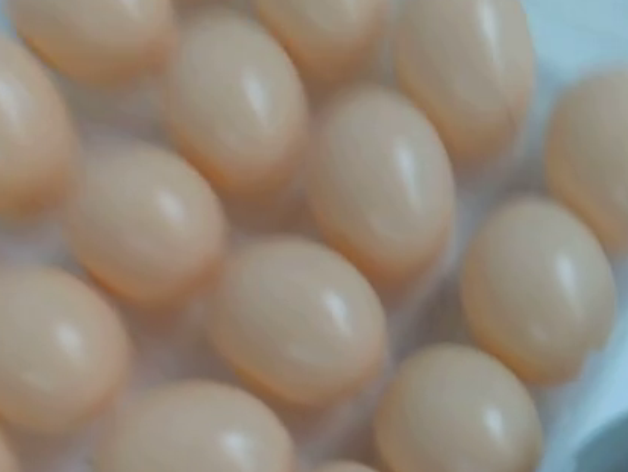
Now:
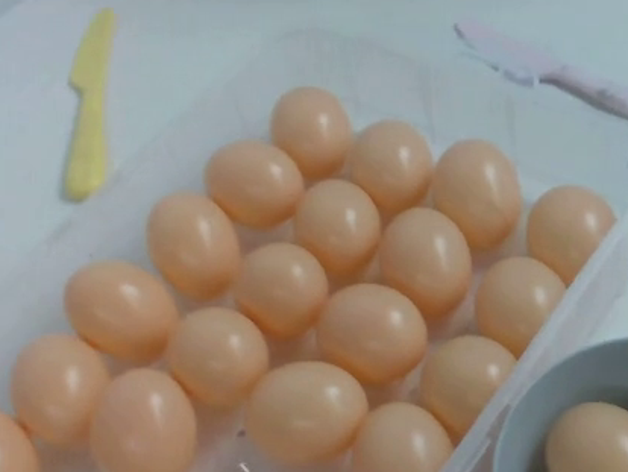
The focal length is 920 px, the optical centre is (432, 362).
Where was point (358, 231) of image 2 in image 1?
[271, 127]
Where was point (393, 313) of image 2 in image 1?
[332, 301]
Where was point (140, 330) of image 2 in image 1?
out of view
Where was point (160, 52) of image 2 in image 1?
out of view
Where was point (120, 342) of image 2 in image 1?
out of view
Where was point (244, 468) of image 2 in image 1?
out of view
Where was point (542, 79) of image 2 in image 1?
out of view
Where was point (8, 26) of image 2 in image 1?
out of view
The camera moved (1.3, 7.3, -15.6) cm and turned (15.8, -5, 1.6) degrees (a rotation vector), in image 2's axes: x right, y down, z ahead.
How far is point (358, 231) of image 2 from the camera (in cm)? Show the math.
Match in image 1: (271, 127)
Lens distortion: small
With the camera's turn undone = (271, 127) rotated by (-15.8, 5, -1.6) degrees = (354, 390)
Shift in y = 390 - 231 = 159 px
Pixels from centre = 390 - 362 = 28 px
Depth = (focal length * move down - pixels from centre * move ahead) / shift = (920 * 7.3 - 28 * (-15.6)) / 159 = (6716 - (-436.8)) / 159 = 7152.8 / 159 = 45.0 cm
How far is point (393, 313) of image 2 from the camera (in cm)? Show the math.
Match in image 1: (332, 301)
Lens distortion: small
With the camera's turn undone = (332, 301) rotated by (-15.8, 5, -1.6) degrees = (414, 559)
Shift in y = 559 - 313 = 246 px
Pixels from centre = 559 - 362 = 197 px
Depth = (focal length * move down - pixels from centre * move ahead) / shift = (920 * 7.3 - 197 * (-15.6)) / 246 = (6716 - (-3073.2)) / 246 = 9789.2 / 246 = 39.8 cm
